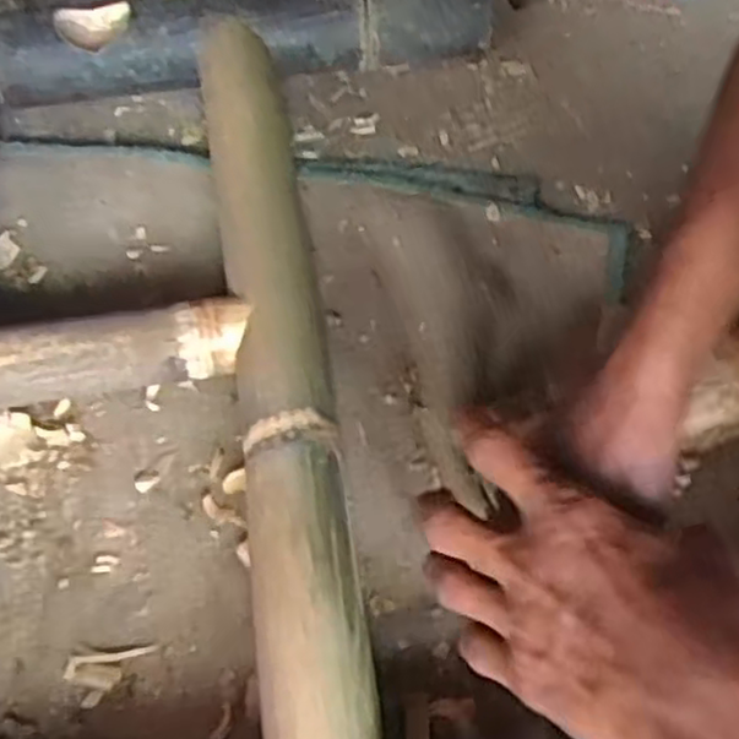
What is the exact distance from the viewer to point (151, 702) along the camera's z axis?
0.499 meters

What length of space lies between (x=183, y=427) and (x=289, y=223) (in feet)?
0.565

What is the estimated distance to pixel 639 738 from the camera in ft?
0.969

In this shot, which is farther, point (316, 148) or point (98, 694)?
point (316, 148)

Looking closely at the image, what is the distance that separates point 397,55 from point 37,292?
0.354 m

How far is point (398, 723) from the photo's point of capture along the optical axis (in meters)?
0.478

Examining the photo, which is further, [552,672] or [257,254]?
[257,254]

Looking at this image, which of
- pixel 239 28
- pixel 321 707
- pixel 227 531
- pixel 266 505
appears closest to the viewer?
pixel 321 707

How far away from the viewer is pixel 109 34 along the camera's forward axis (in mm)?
762

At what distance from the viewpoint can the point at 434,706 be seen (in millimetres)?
484

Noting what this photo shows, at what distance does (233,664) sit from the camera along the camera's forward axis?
1.671 ft

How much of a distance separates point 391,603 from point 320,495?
0.266ft

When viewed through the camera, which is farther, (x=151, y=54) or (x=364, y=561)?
(x=151, y=54)

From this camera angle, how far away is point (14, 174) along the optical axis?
0.718 metres

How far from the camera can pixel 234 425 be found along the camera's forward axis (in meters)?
0.599

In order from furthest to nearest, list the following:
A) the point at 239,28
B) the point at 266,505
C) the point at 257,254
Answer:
the point at 239,28, the point at 257,254, the point at 266,505

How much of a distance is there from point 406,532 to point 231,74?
1.300 ft

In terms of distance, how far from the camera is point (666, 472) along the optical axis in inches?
14.71

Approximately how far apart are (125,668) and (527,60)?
0.594m

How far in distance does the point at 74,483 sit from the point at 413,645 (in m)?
0.237

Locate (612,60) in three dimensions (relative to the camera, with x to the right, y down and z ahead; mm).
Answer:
(223, -284, 807)

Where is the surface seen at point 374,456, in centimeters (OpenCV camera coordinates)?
(0.3, 5.6, 57.4)

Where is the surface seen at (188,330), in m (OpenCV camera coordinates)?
(-0.113, -0.025, 0.569)
